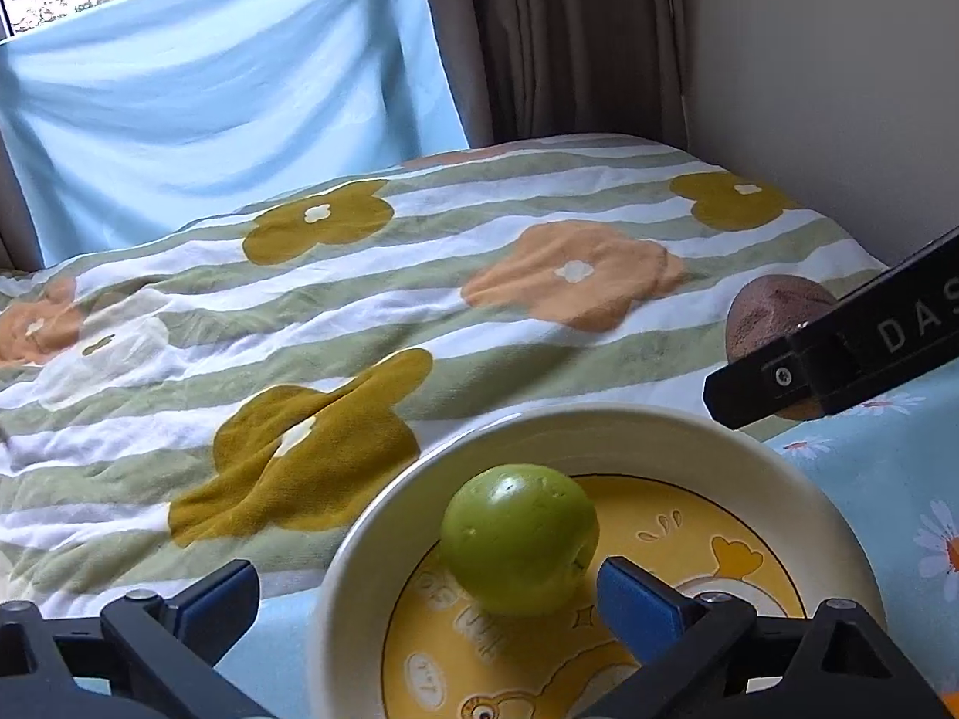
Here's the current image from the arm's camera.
<question>Would a 70 mm slot accommodate the green apple located at x=520, y=533 widthwise?
1) Yes
2) No</question>
<answer>1</answer>
<question>Between the green apple located at x=520, y=533 and the cream plate located at x=691, y=498, which is nearer the lens?
1) the cream plate
2) the green apple</question>
<answer>2</answer>
<question>I'd like to know the distance between the cream plate located at x=691, y=498 and the green apple located at x=520, y=533.
1) 91 mm
2) 51 mm</question>
<answer>1</answer>
